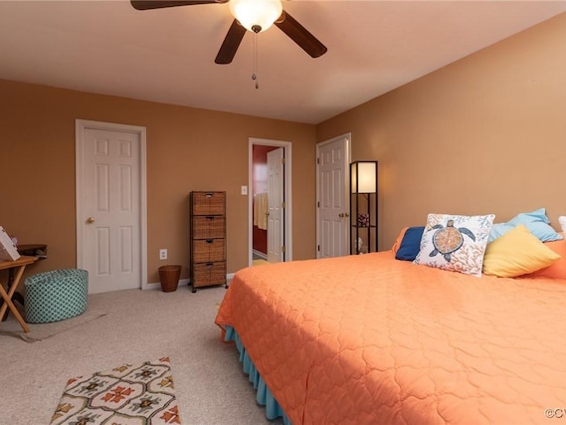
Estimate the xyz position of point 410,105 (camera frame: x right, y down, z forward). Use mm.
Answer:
(1332, -1122, 3054)

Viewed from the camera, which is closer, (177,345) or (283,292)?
(283,292)

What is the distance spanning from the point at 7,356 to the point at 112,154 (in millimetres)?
2290

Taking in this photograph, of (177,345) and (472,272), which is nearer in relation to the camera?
(472,272)

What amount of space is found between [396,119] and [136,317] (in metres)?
3.31

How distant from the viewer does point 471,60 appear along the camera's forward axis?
2484mm

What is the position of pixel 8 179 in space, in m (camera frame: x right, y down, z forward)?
(-2.81, -0.34, 3.08)

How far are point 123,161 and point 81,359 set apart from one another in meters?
2.38

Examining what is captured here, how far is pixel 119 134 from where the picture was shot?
3.63 meters

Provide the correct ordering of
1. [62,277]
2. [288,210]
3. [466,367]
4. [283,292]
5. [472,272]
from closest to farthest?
[466,367] → [283,292] → [472,272] → [62,277] → [288,210]

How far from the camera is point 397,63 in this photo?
2.65 metres

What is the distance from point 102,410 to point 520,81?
3374 mm

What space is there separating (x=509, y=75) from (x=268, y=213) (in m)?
3.96

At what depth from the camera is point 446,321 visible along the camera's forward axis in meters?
1.04

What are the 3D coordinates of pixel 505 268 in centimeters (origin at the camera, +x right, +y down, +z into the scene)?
(132, 33, 173)

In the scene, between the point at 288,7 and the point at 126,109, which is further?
the point at 126,109

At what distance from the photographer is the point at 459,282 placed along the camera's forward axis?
162 centimetres

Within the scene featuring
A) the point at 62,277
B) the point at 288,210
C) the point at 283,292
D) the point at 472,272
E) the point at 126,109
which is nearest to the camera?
the point at 283,292

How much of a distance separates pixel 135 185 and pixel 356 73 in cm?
287

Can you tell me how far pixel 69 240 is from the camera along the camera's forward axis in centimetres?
333

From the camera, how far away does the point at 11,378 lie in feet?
5.85

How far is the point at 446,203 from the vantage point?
272 centimetres

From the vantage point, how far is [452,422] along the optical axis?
62 centimetres
